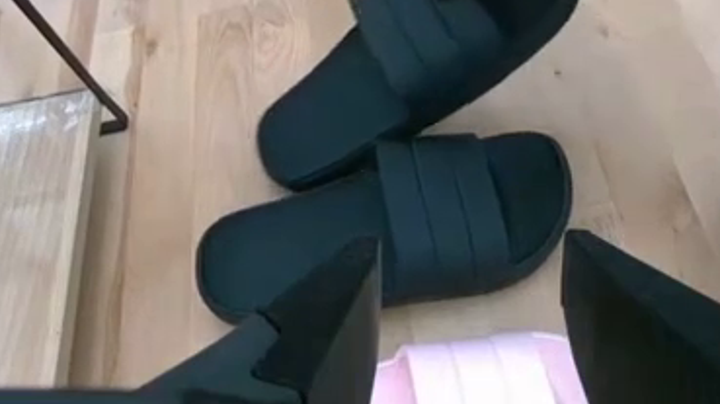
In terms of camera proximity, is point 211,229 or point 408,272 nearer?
point 408,272

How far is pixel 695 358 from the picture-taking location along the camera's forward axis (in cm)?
6.3

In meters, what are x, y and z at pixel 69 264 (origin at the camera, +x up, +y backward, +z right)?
(-0.037, -0.404, -0.177)

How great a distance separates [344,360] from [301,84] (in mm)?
387

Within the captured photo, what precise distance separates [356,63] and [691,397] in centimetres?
37.8

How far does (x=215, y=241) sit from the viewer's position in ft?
1.327

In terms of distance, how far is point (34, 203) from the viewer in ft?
1.413

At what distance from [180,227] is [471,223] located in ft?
0.688

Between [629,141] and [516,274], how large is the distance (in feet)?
0.424

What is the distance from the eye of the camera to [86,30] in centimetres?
55.7

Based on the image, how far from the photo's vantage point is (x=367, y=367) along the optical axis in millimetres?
92

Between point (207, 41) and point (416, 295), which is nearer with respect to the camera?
point (416, 295)

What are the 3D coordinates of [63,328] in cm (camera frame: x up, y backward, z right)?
(-7.3, -38.6, -17.1)

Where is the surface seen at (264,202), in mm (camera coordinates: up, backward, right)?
(1, -447, -65)

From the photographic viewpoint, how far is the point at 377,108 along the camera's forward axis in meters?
0.407

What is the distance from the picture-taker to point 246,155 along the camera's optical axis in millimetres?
467

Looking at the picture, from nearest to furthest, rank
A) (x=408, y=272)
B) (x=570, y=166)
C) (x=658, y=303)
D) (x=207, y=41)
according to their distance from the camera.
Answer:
(x=658, y=303), (x=408, y=272), (x=570, y=166), (x=207, y=41)

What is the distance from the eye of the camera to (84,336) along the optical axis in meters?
0.428

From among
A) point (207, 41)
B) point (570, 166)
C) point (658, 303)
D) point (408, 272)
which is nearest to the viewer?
point (658, 303)

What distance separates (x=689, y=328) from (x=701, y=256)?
0.346 metres

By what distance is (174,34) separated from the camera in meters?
0.535

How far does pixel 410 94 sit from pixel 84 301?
25.7 centimetres

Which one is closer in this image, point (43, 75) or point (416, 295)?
point (416, 295)
